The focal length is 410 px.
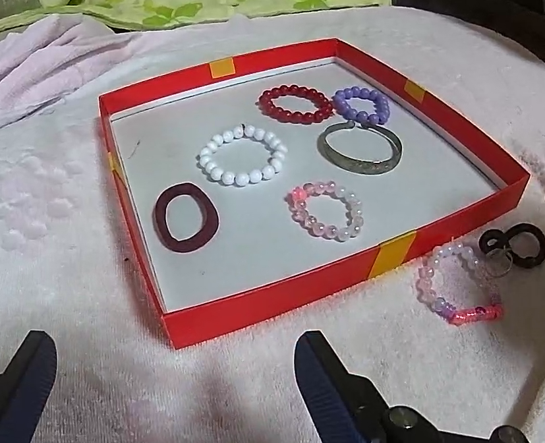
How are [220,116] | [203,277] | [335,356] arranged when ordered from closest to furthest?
1. [335,356]
2. [203,277]
3. [220,116]

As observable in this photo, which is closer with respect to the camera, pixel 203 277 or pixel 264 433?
pixel 264 433

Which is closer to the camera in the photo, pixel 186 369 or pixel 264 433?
pixel 264 433

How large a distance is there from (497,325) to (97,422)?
0.22 metres

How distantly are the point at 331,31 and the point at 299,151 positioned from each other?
339 millimetres

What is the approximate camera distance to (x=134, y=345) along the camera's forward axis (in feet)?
0.64

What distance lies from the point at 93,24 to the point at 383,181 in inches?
20.62

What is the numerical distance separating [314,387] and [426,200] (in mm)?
201

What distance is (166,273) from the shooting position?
226mm

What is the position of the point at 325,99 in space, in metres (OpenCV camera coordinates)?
(0.051, -0.108, 0.351)

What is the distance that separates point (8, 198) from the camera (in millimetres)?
283

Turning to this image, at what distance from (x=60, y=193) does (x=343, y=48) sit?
12.81 inches

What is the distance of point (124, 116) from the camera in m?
0.36

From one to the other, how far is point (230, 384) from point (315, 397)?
0.304 feet

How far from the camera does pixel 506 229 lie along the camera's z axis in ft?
0.82

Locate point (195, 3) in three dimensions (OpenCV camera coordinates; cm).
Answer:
(-12.0, -39.7, 65.1)

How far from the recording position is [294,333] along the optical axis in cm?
20.2

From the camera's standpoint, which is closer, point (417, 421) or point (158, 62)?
point (417, 421)

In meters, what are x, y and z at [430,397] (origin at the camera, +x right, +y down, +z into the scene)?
(0.082, 0.083, 0.175)

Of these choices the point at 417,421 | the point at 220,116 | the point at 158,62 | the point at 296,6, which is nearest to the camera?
the point at 417,421

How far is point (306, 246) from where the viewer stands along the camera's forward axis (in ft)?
0.79

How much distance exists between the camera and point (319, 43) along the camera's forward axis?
0.41m

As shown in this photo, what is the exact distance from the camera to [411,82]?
1.116 ft
